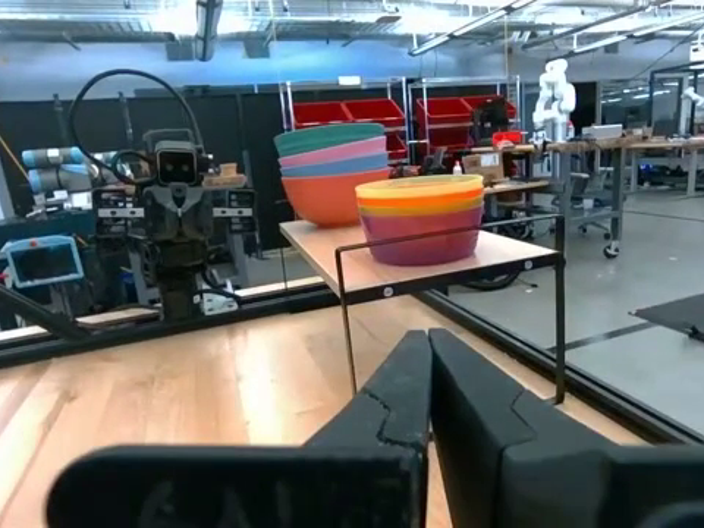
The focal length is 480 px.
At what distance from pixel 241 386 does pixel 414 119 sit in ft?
14.75

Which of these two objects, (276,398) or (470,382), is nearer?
(470,382)

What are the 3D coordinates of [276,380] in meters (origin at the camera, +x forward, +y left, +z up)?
(0.549, 0.086, -0.133)

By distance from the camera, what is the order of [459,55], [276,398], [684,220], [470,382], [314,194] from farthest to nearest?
[459,55] → [684,220] → [314,194] → [276,398] → [470,382]

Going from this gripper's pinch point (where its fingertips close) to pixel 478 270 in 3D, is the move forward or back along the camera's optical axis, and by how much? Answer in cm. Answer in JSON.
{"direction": "forward", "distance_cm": 26.5}

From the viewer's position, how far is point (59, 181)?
249.0cm

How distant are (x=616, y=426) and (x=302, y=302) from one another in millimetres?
502

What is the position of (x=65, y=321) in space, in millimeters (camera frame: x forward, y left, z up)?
(688, 403, -82)

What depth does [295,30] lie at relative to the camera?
4909 millimetres

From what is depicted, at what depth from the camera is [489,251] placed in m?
0.42

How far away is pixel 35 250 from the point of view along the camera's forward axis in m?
2.45

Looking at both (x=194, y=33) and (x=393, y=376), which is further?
(x=194, y=33)

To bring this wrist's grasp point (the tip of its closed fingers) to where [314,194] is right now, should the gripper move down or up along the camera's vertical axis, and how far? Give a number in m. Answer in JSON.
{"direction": "up", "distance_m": 0.104}

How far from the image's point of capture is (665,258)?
341.7cm

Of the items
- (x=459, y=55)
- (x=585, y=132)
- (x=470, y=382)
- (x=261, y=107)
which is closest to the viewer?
(x=470, y=382)

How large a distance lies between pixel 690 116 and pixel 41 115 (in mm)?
6071

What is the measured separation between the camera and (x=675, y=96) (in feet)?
16.17

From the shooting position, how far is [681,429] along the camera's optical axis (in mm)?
355

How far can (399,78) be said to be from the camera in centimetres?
470.3

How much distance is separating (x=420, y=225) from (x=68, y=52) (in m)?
5.65

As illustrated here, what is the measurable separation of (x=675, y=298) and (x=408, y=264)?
297.2 centimetres

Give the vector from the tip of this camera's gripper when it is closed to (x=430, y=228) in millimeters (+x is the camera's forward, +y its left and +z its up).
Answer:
(276, -48, 48)

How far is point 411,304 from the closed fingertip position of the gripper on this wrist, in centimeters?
66.8

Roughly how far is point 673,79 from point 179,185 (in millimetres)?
5974

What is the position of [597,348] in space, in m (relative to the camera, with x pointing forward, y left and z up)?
(2.232, -1.191, -0.408)

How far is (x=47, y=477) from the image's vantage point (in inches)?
16.49
